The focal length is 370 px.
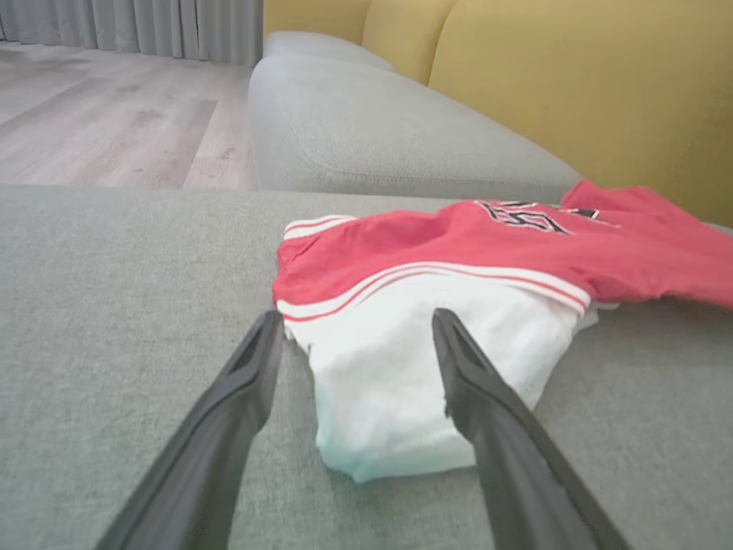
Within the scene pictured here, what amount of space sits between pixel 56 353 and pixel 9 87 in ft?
7.87

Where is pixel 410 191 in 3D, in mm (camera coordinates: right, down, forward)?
(63, -121, 547)

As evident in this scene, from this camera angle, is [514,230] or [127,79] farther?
[127,79]

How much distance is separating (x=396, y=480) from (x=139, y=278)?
0.16 m

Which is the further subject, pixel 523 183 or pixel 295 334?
pixel 523 183

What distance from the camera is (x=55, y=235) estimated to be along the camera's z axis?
0.22 meters

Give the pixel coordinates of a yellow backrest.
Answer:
[631,92]

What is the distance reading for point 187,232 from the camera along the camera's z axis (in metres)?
0.24

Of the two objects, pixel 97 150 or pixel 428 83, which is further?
pixel 428 83

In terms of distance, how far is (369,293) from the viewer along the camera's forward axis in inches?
6.95

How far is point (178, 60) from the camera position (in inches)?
113.74

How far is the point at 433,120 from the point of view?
707 millimetres

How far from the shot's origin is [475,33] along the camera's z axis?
1.19 metres

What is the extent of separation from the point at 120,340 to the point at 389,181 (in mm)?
435

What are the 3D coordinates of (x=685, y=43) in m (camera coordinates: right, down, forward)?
(0.506, -0.368, 0.591)

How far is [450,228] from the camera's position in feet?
0.78

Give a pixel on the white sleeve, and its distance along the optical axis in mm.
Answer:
(394, 382), 141 mm

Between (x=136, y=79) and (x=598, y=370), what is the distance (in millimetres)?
2745

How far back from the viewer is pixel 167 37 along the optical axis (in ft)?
9.49
